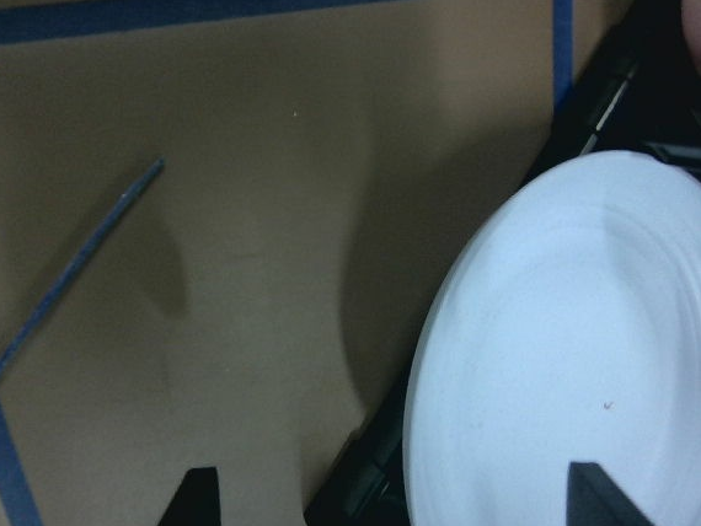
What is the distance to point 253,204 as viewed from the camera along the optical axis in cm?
20.4

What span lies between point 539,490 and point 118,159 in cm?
20.6

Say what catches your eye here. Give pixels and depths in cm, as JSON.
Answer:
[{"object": "plate", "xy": [588, 371], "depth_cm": 24.3}]

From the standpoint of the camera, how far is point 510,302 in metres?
0.215

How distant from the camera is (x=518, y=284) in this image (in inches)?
8.48

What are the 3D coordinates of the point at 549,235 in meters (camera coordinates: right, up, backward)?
(0.076, 0.011, -0.218)

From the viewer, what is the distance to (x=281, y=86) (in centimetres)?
19.8

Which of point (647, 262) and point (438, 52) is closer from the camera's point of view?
point (438, 52)

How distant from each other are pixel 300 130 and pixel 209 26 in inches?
1.75

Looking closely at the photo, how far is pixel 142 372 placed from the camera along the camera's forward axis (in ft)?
0.666

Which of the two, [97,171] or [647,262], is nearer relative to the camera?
[97,171]

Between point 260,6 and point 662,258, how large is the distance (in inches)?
7.63

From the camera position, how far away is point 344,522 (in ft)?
0.736

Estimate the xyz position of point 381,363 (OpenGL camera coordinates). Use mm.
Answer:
(13, -42, -237)

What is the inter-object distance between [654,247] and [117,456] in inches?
9.15

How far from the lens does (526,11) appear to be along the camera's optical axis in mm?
225

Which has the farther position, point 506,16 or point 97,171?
point 506,16

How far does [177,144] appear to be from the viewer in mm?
190
